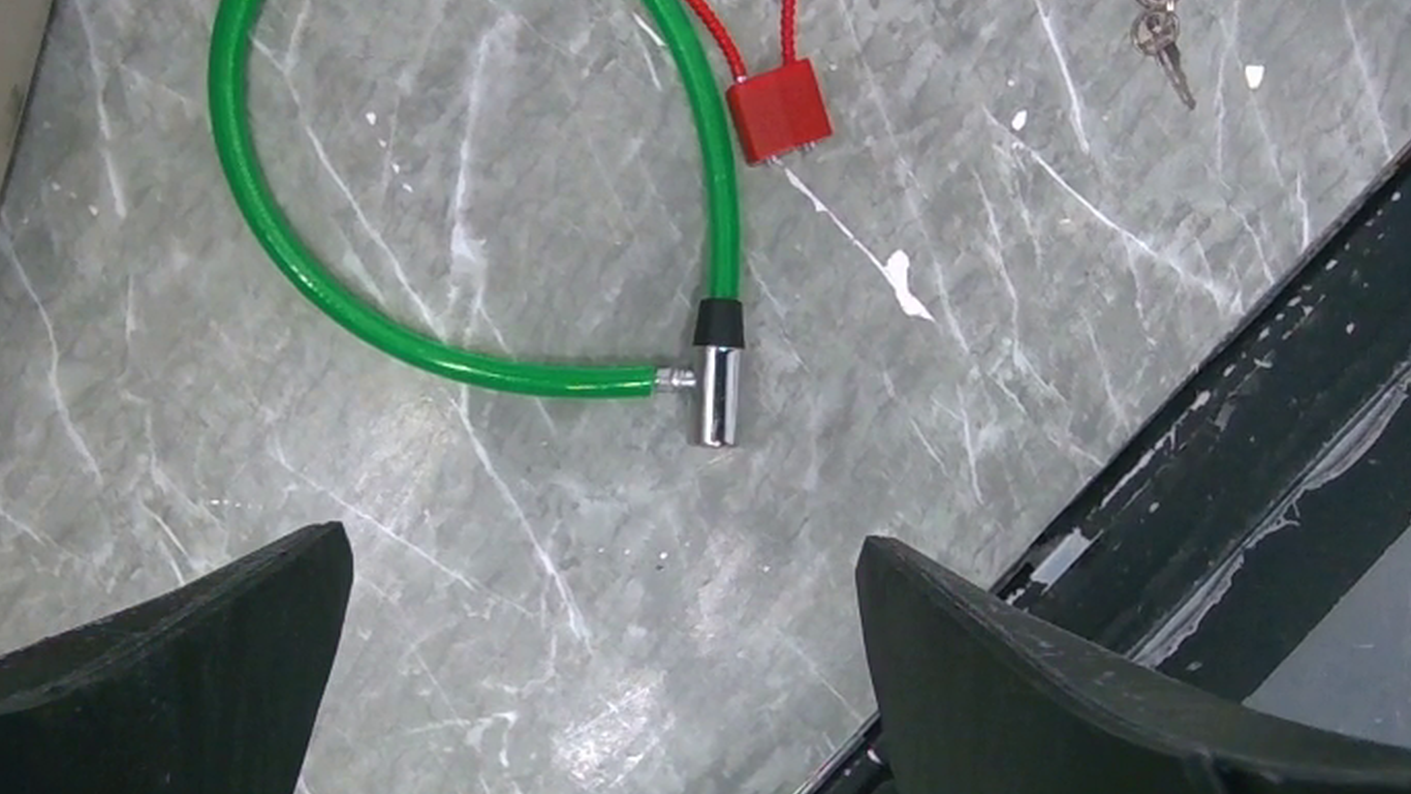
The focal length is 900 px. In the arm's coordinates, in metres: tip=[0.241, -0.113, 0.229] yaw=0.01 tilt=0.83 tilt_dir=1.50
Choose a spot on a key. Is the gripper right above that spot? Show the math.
Key: at (1153, 27)
Going straight down, the gripper lands at: (576, 455)
Gap right in the image ≈ 0.240 m
Gap up in the image ≈ 0.182 m
Image right, in the arm's axes = (cos(yaw), sin(yaw)) = (cos(0.01), sin(0.01)) = (1.000, 0.010)
Image up, in the arm's axes = (-sin(yaw), cos(yaw)) = (-0.010, 1.000)
Move = gap right × image right + gap up × image up = 0.240 × (1.000, 0.010) + 0.182 × (-0.010, 1.000) = (0.238, 0.184) m
New position = tip + move = (0.241, -0.113) + (0.238, 0.184) = (0.479, 0.071) m
Length of the move = √(0.238² + 0.184²) = 0.301 m
Lined up (within 0.02 m)? 0.301 ≥ 0.02, so no
